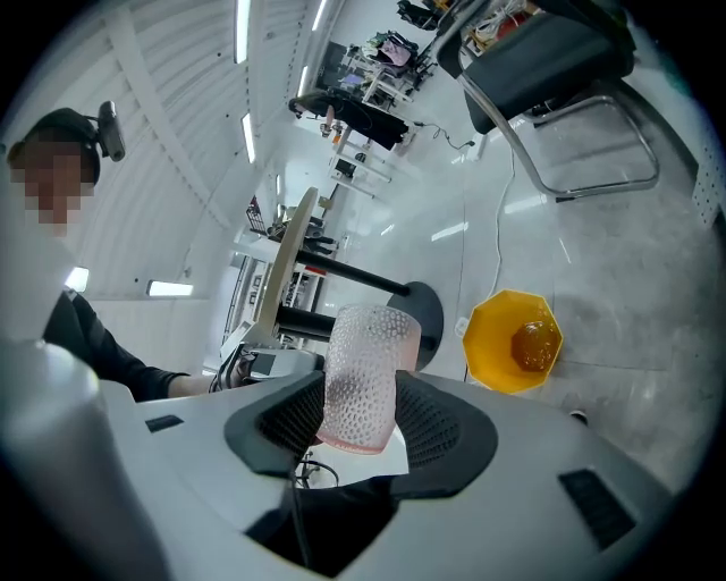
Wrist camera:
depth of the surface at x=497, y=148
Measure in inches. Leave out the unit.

24.7

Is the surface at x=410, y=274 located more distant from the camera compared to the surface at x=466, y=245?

Yes.

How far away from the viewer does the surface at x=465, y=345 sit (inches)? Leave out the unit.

15.0

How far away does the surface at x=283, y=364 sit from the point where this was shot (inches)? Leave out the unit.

5.3

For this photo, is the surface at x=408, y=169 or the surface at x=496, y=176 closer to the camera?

surface at x=496, y=176

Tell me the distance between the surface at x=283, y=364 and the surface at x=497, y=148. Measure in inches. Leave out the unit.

49.0

